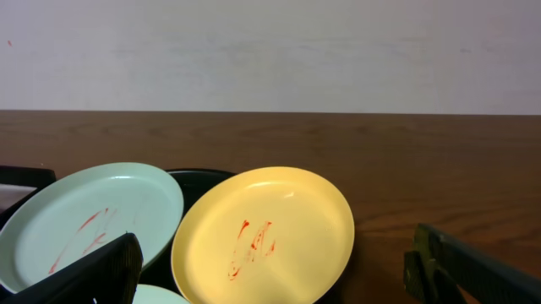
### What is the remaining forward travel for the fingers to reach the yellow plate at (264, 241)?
14.7 cm

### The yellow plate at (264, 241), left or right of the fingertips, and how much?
left: 0.5 cm

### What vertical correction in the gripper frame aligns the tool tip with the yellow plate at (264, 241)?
down: 13.1 cm

